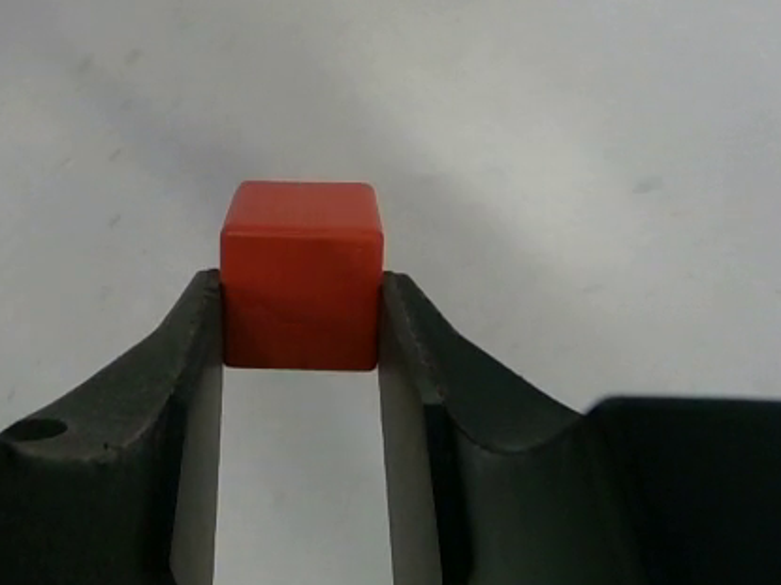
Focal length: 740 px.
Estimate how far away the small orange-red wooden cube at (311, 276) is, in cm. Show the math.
Real size ≈ 2.9 cm
Edges: (222, 274), (383, 278)
Size in pixels = sqrt((383 - 222)^2 + (278 - 274)^2) = 161 px
Depth = focal length * real size / size in pixels = 740 * 2.9 / 161 = 13.3 cm
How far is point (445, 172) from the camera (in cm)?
24.4
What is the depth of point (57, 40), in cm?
23.8
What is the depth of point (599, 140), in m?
0.24
